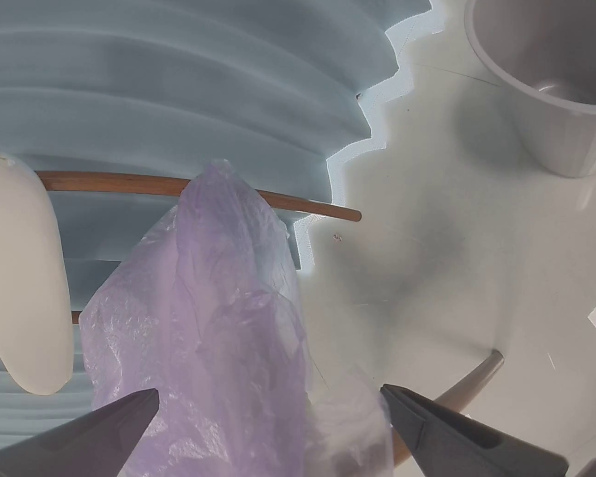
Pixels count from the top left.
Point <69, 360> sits 28 centimeters from the camera.
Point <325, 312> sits 60 centimeters from the camera.
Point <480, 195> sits 37 centimeters from the camera.
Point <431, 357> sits 38 centimeters from the camera.
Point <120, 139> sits 32 centimeters from the camera.
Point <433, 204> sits 43 centimeters from the camera.
